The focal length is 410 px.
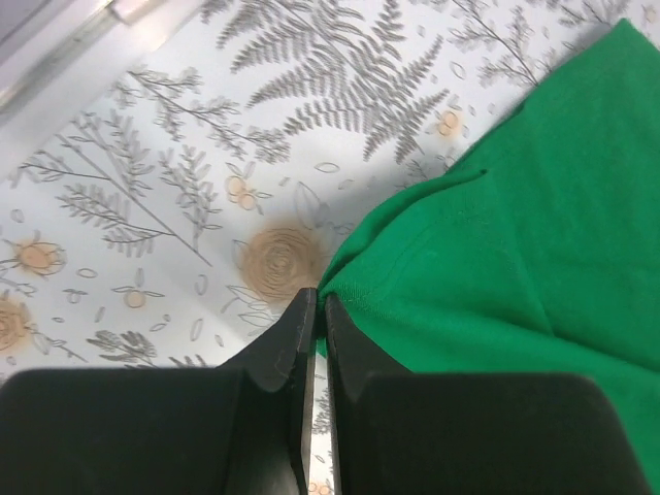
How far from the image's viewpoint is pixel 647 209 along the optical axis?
0.841ft

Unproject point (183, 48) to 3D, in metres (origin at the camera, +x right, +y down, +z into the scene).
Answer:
(-0.066, -0.097, 0.192)

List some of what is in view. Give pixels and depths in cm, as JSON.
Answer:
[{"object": "metal rail", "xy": [92, 22], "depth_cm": 19.4}]

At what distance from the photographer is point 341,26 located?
20.5 cm

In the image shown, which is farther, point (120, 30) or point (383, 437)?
point (120, 30)

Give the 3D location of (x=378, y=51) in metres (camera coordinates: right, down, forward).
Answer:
(0.030, -0.106, 0.212)

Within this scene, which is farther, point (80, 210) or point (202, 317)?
point (202, 317)

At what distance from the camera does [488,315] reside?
23.8cm

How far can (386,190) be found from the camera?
0.23 meters

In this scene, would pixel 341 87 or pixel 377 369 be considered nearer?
pixel 377 369

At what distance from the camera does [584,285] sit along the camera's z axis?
255 mm

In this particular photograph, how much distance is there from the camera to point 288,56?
202 millimetres

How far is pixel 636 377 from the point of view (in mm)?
268

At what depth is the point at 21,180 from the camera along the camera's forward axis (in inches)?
7.28

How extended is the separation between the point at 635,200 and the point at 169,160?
0.28m

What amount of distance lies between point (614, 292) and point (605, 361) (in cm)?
4.5

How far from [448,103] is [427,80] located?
0.057ft

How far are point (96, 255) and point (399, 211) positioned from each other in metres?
0.15
